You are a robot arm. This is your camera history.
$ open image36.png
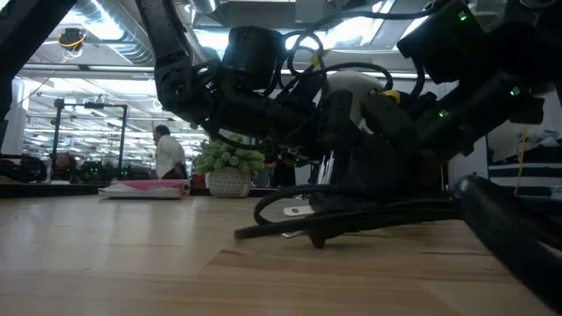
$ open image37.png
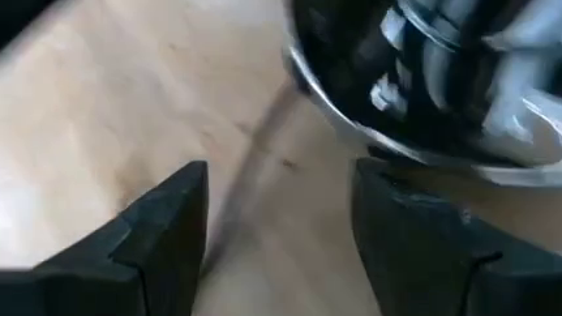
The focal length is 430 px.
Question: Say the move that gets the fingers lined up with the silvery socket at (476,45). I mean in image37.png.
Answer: right by 4.1 cm and up by 3.6 cm

